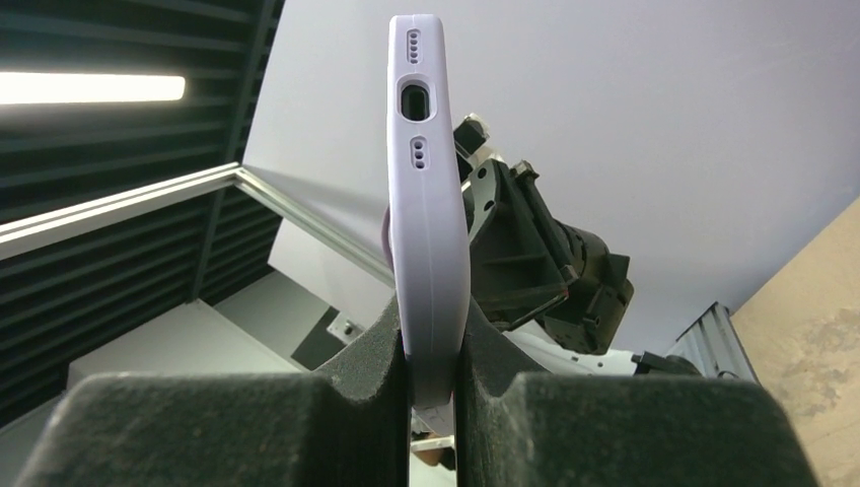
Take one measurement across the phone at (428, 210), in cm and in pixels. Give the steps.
Actual size ≈ 1.5 cm
Edges: (390, 215), (463, 207)
Apparent size = sqrt((463 - 390)^2 + (215 - 207)^2) = 73 px
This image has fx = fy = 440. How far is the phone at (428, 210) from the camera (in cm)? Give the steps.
Distance = focal length * actual size / apparent size = 440 * 1.5 / 73 = 9.0 cm
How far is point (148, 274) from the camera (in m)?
2.871
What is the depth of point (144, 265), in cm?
276.6
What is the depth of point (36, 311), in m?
2.306
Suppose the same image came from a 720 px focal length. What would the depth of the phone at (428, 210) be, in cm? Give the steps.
Distance = focal length * actual size / apparent size = 720 * 1.5 / 73 = 14.8 cm
